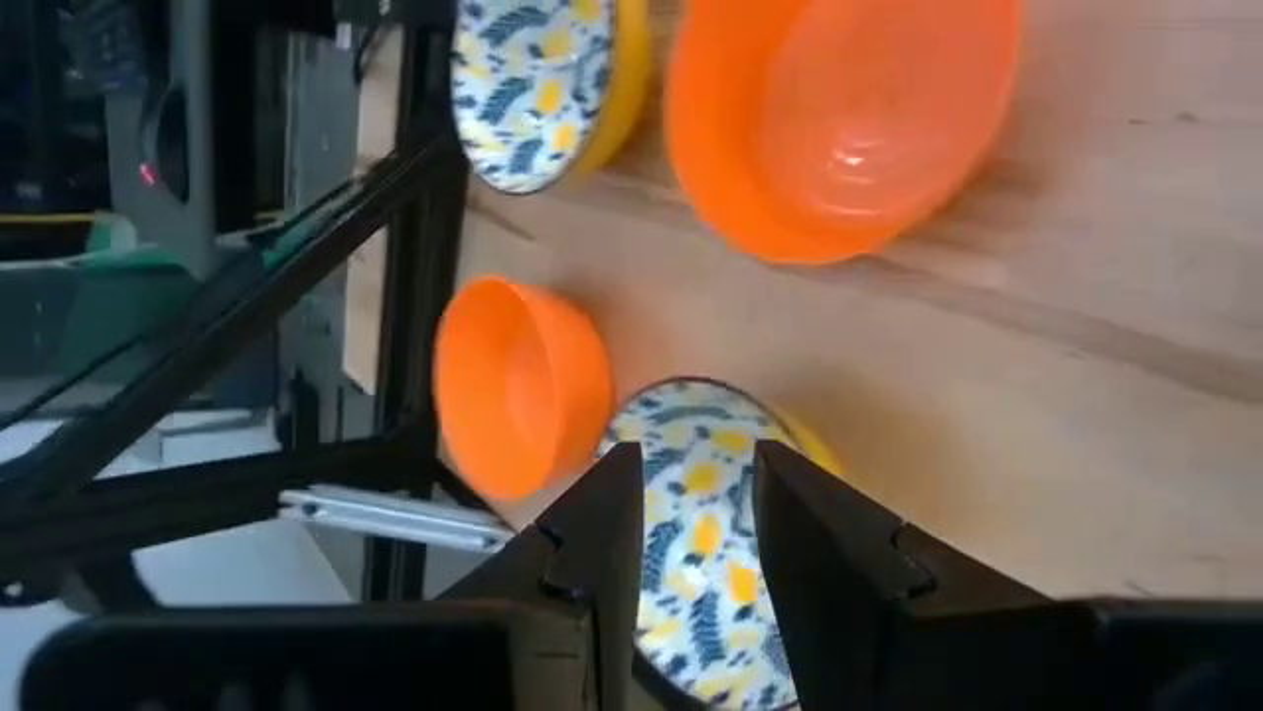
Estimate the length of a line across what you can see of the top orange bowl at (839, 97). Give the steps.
True size ≈ 10.8 cm
Edges: (668, 132), (997, 132)
Size in pixels = 997 - 668 = 329 px
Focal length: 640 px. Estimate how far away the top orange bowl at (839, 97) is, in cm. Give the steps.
Depth = focal length × true size / size in pixels = 640 × 10.8 / 329 = 21.0 cm
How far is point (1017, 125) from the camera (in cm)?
19.4
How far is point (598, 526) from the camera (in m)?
0.072
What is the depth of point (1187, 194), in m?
0.168
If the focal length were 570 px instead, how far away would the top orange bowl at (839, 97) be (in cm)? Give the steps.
Depth = focal length × true size / size in pixels = 570 × 10.8 / 329 = 18.7 cm
